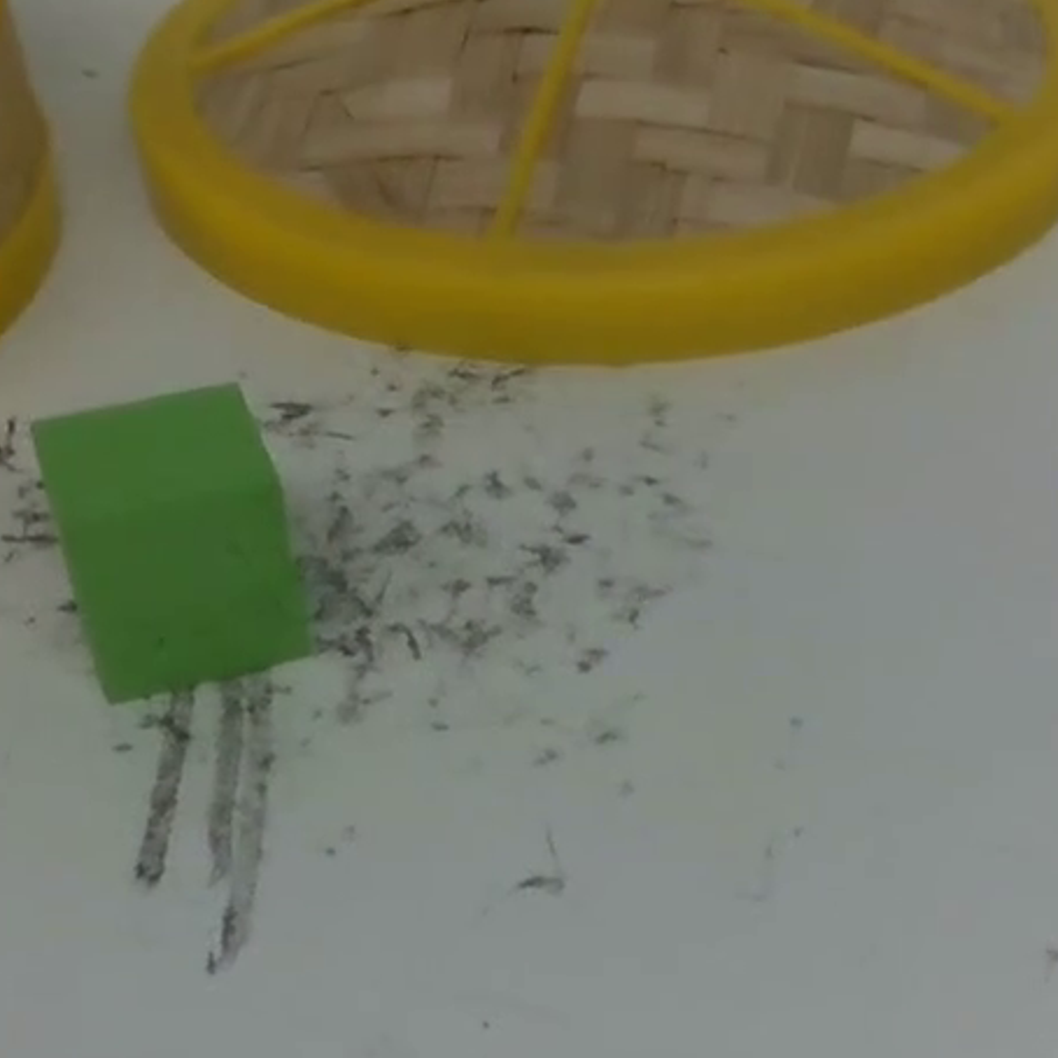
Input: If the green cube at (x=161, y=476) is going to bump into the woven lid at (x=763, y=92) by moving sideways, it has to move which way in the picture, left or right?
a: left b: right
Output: b
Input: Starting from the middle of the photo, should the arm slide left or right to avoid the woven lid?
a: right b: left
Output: b
